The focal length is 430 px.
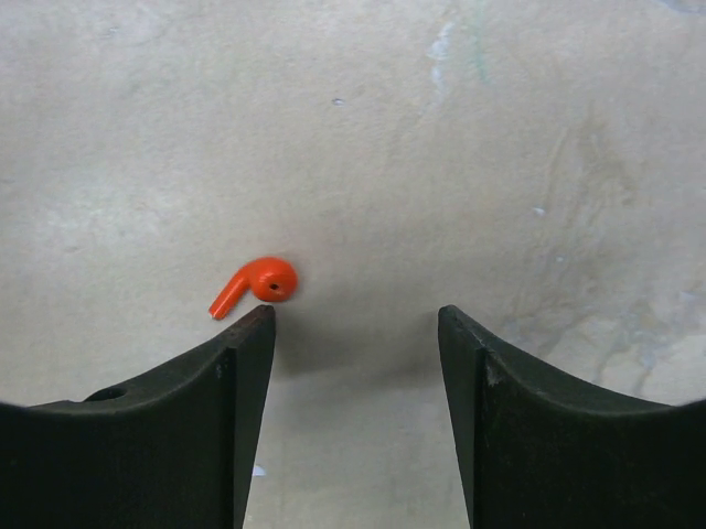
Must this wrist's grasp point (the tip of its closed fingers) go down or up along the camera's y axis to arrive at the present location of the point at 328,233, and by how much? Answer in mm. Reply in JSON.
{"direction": "up", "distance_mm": 29}

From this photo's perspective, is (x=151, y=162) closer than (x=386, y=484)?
Yes

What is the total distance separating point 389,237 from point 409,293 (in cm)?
2.2

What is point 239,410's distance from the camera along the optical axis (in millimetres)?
105

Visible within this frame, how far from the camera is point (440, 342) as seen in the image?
0.147m

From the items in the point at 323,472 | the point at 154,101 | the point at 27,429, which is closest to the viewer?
the point at 27,429

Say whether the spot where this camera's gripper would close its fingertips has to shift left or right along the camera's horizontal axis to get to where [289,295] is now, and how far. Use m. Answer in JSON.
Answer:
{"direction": "left", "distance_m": 0.023}

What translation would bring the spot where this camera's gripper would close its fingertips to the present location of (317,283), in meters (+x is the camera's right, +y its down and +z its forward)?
(-0.014, -0.011, 0.003)

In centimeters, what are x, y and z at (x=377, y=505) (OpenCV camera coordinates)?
(0.7, 9.5, 17.4)

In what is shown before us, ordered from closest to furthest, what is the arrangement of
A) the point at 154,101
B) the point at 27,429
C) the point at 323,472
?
the point at 27,429 → the point at 154,101 → the point at 323,472

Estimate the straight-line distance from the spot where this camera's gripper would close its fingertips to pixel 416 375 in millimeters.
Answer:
35

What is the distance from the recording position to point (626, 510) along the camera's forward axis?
52mm

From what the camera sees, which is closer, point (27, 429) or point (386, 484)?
point (27, 429)

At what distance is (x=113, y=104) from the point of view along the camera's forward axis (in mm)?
135

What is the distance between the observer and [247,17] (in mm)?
133

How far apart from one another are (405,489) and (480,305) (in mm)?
81

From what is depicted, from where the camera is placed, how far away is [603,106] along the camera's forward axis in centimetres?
14.8

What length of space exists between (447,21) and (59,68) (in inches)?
4.82

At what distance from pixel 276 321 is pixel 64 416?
0.352ft

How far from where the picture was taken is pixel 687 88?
0.149 metres

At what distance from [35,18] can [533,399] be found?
0.554 ft

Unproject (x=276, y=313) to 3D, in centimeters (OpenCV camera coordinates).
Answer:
(-3.0, 1.5, 15.3)

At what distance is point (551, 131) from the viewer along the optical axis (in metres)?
0.148

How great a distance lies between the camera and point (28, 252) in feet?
0.466

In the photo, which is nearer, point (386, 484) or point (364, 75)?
point (364, 75)

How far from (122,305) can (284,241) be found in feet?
0.197

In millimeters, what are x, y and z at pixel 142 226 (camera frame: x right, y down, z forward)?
(-72, -15, 143)
